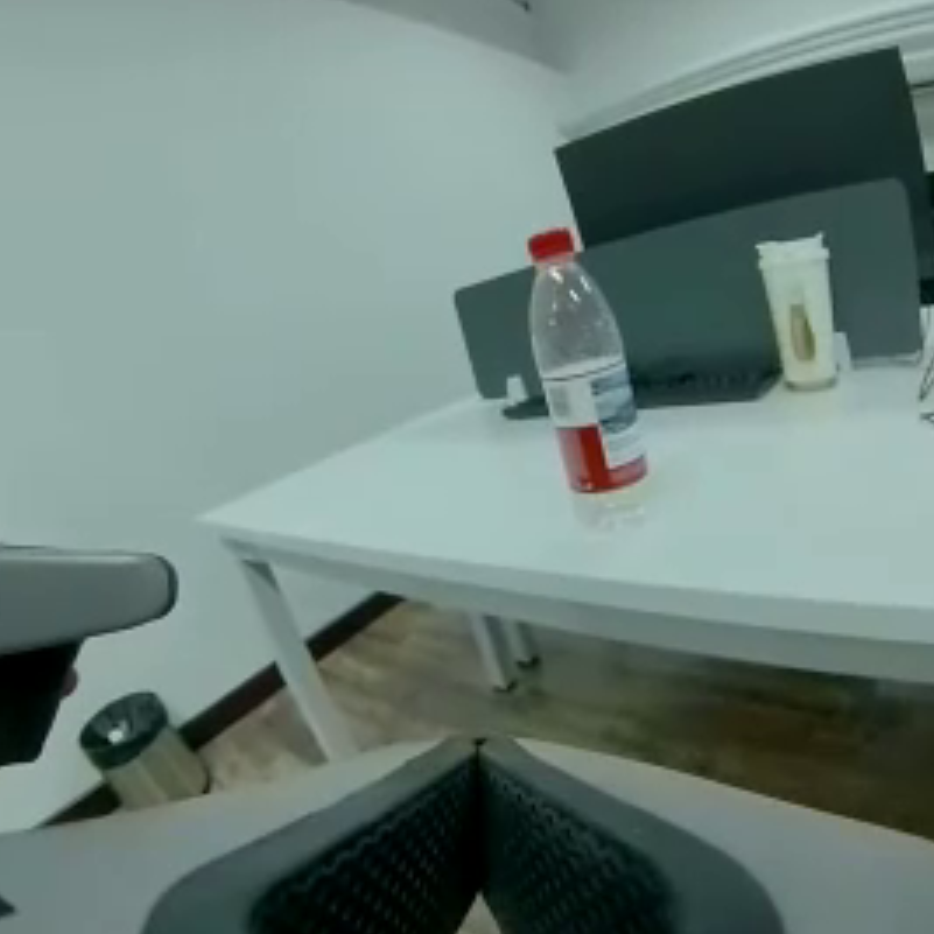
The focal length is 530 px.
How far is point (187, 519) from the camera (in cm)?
140.3
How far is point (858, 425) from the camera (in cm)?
48.0
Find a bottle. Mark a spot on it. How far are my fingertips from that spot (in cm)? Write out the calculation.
Where the fingertips would meet: at (460, 718), depth: about 10.7 cm
Bottle: at (568, 320), depth: about 36.0 cm
Forward = object depth - fingertip depth = 36.0 - 10.7 = 25.3 cm
Right of the fingertips: about 5.9 cm
Down from the fingertips: about -15.8 cm
Straight-line distance = sqrt(forward^2 + right^2 + down^2) = sqrt(25.3^2 + 5.9^2 + (-15.8)^2) = 30.4 cm
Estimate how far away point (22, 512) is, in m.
1.070
